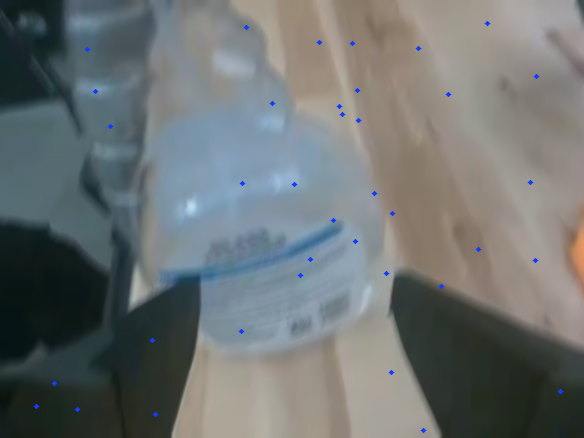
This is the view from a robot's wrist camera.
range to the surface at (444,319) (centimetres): 8
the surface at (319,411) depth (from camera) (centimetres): 22
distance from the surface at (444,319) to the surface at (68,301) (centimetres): 58
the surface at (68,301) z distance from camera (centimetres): 53
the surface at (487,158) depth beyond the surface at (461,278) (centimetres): 5
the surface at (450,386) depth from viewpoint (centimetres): 8
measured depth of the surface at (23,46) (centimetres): 144
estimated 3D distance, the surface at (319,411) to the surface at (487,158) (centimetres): 21
